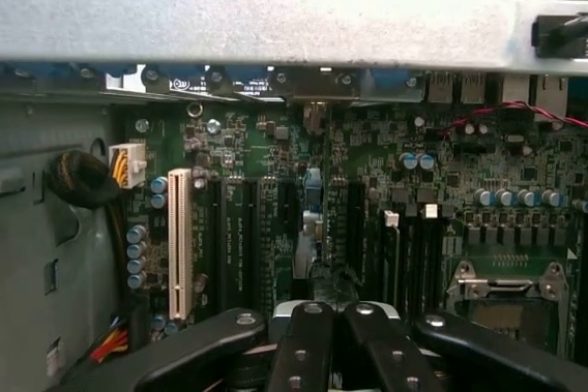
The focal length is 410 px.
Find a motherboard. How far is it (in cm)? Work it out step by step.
Location: (450, 201)
Edge pixels: (127, 204), (587, 218)
Size in pixels = √((587 − 127)² + (218 − 204)²) = 460 px
Real size ≈ 27.7 cm
Distance = focal length × real size ÷ size in pixels = 410 × 27.7 ÷ 460 = 24.7 cm
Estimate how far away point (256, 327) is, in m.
0.096
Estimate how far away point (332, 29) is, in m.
0.087
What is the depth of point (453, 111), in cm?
23.5
